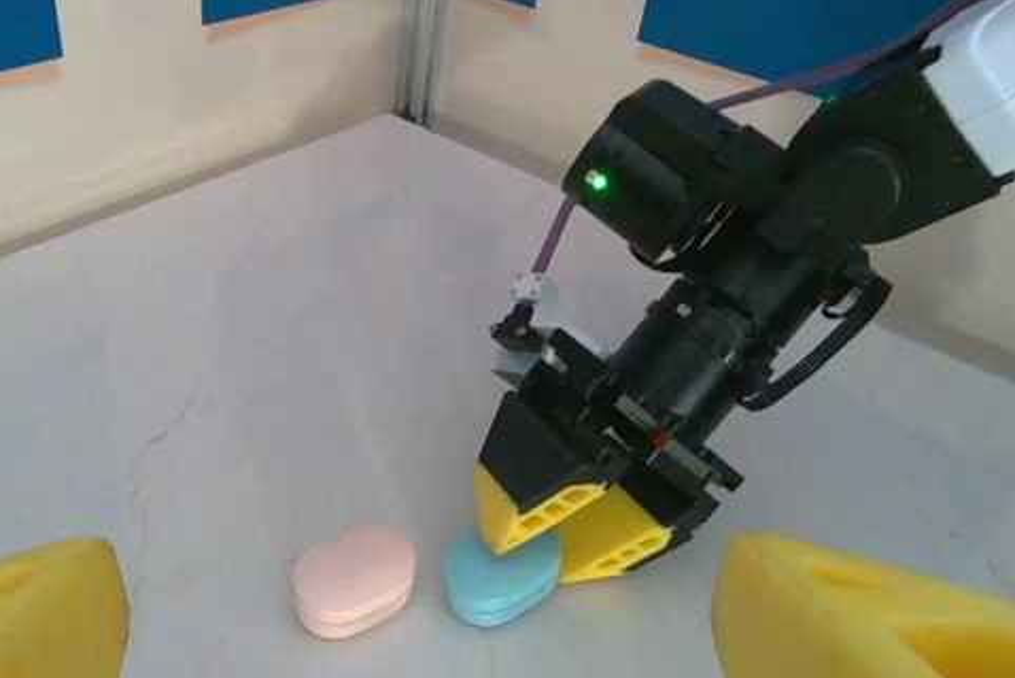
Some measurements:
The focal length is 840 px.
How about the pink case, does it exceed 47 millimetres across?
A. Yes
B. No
A. Yes
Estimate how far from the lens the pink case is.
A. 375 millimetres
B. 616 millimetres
A. 375 millimetres
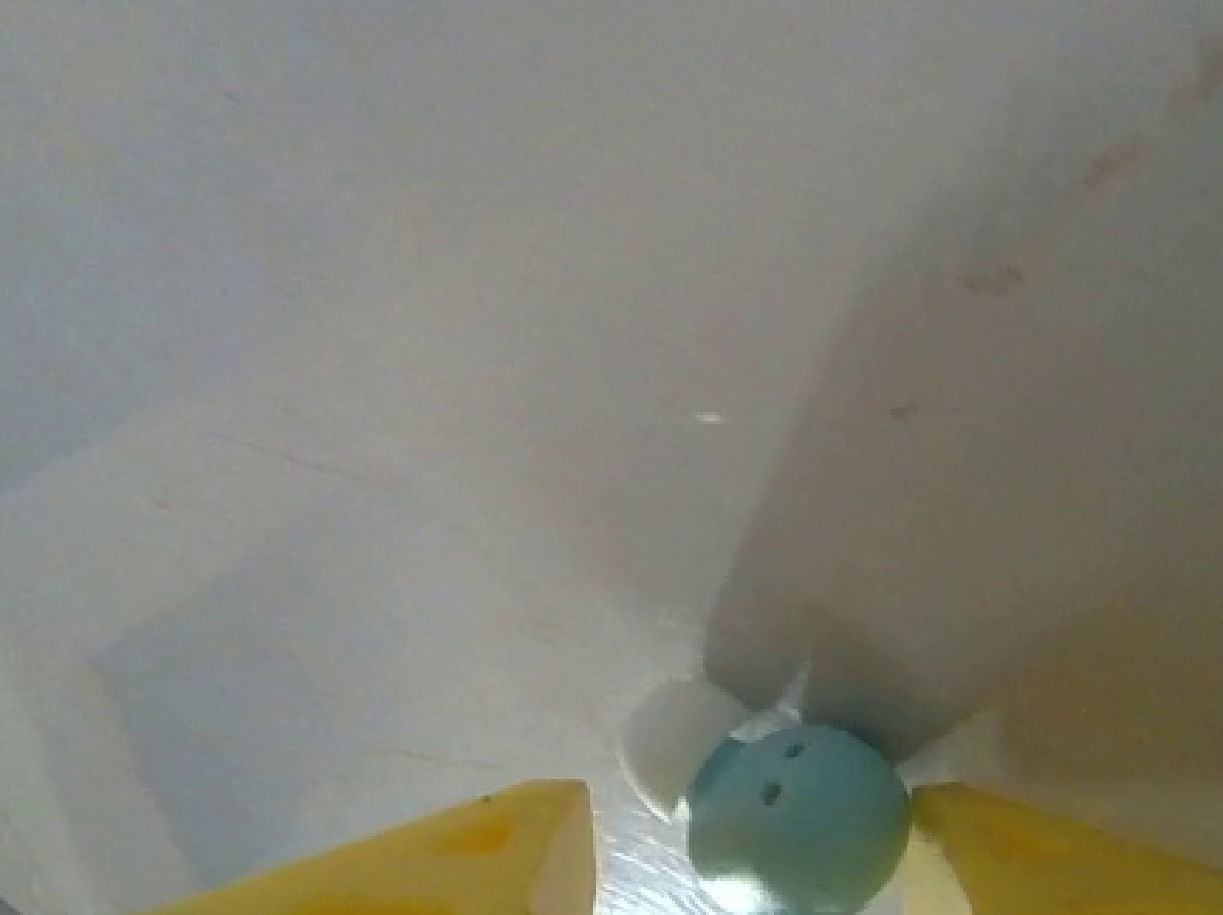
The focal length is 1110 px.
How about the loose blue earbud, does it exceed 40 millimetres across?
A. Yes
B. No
B. No
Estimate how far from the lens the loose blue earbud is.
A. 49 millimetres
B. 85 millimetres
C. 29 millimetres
B. 85 millimetres
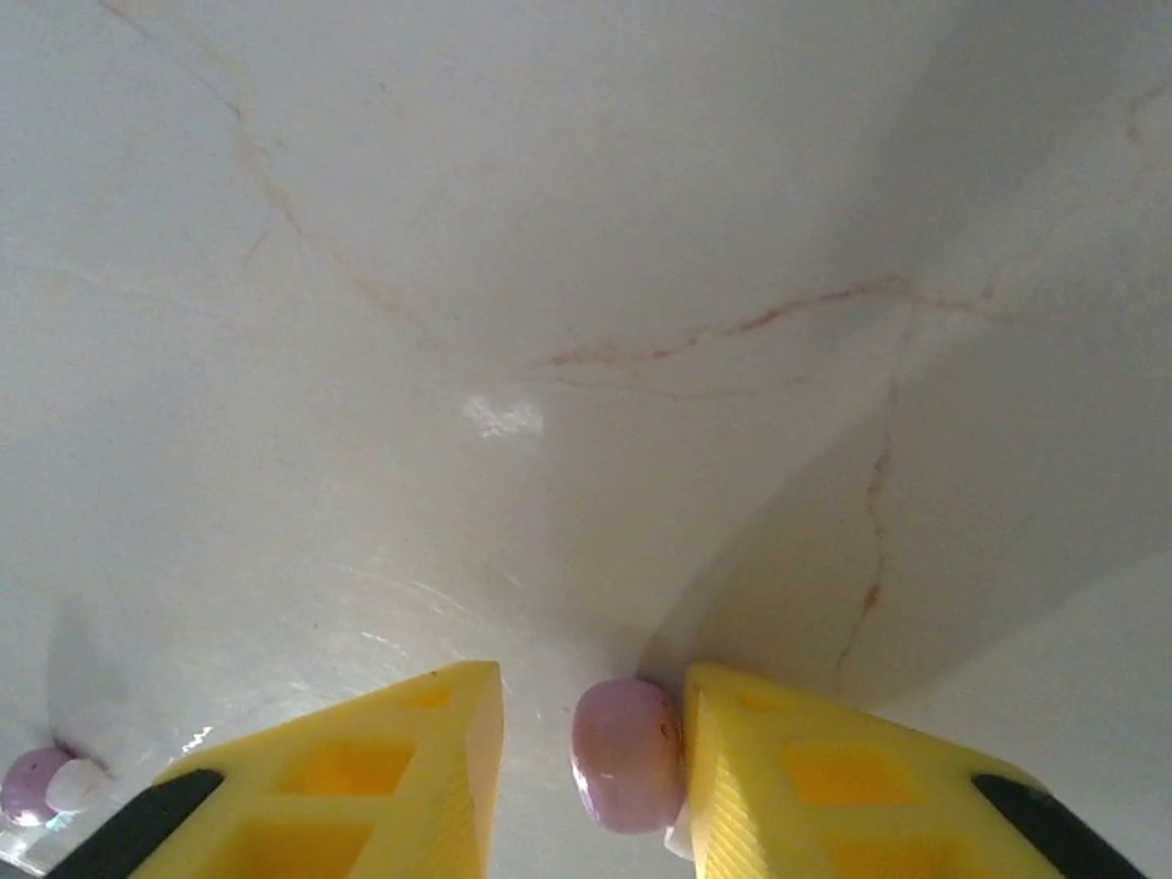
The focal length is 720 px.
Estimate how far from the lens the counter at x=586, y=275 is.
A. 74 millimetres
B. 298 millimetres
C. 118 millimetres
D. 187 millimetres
A. 74 millimetres
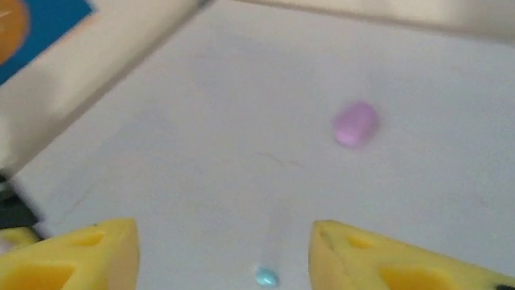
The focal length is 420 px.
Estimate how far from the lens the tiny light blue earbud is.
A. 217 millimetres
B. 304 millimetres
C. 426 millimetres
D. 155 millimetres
C. 426 millimetres
